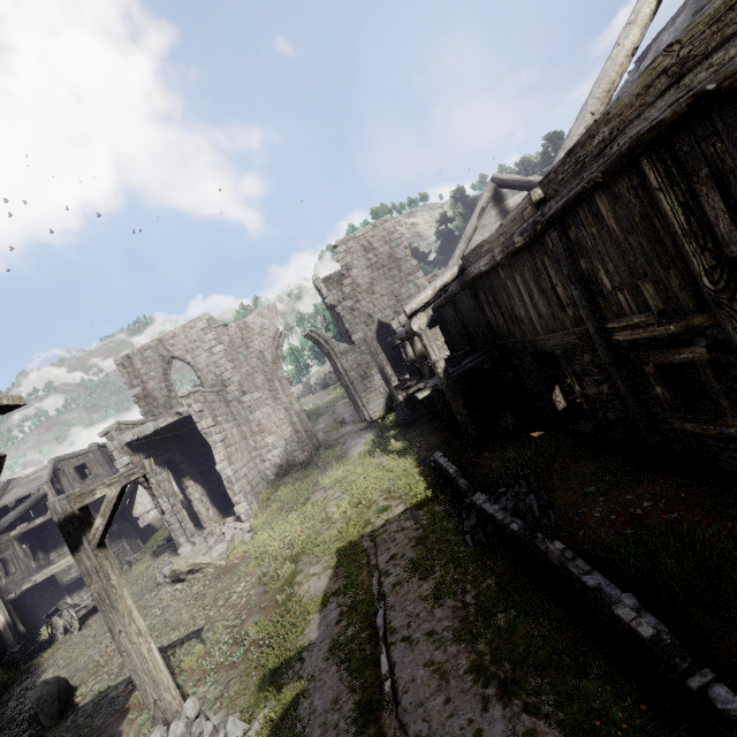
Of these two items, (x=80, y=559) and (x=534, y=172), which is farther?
(x=534, y=172)

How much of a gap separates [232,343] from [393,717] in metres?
20.7

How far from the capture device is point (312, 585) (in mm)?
8898

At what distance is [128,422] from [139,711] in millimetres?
12280

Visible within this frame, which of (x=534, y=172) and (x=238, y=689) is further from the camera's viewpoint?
(x=534, y=172)

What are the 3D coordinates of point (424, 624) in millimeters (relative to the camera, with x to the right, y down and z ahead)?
(921, 4226, 6078)

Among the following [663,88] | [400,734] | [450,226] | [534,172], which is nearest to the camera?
[663,88]

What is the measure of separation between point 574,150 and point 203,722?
34.1 feet

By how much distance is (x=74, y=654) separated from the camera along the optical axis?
43.4ft

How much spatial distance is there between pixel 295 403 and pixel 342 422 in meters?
3.81

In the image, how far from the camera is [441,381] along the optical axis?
38.7 ft

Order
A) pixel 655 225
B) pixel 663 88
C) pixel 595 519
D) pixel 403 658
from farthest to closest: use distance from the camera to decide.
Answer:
1. pixel 595 519
2. pixel 403 658
3. pixel 655 225
4. pixel 663 88

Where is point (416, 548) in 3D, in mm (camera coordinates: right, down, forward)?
(1061, 4000, 8180)

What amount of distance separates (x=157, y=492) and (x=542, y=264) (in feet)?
58.5

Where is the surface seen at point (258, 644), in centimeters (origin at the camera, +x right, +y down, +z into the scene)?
(-240, 602, 805)

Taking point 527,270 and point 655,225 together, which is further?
point 527,270

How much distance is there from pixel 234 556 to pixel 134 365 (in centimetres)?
1421

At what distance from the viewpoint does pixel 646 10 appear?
7.09m

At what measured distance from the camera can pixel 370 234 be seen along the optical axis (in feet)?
78.0

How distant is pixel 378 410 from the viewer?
2305 centimetres

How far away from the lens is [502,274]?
9.77 meters

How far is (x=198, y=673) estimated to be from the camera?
8.16m

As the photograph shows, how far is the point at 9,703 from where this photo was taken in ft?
40.8
